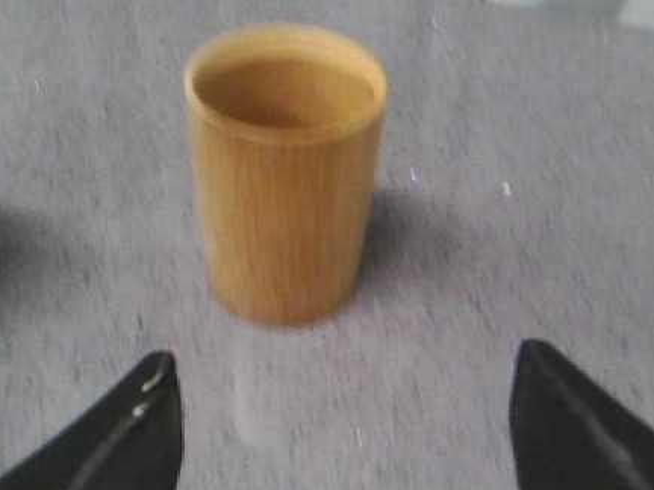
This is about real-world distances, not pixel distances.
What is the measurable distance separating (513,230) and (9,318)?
10.67 inches

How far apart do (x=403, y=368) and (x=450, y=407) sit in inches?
1.12

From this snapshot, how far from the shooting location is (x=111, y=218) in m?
0.415

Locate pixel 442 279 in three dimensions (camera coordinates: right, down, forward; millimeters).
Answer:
(62, 18, 401)

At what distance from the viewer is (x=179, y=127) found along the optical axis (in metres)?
0.471

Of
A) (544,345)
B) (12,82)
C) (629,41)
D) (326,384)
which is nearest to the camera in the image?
(544,345)

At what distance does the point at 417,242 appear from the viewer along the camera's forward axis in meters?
0.418

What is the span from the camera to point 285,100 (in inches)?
13.51

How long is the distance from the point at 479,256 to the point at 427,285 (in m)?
0.038

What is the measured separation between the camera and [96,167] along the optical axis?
44.2cm

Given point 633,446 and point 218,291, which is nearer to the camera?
point 633,446

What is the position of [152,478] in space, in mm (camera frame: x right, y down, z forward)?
(-22, 29, 97)

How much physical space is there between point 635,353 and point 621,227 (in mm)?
90

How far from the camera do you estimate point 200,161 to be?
11.94 inches

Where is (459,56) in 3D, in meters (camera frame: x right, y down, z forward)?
(0.099, -0.141, 0.548)

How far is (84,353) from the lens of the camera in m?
0.357

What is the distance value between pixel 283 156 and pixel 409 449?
0.477 ft

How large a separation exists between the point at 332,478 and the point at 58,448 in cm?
25.2

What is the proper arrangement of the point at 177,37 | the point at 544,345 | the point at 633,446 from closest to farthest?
the point at 633,446 < the point at 544,345 < the point at 177,37

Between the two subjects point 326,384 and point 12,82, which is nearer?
point 326,384

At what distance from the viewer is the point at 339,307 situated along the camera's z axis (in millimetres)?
380

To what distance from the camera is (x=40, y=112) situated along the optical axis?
1.546 feet

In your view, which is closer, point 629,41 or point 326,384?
point 326,384
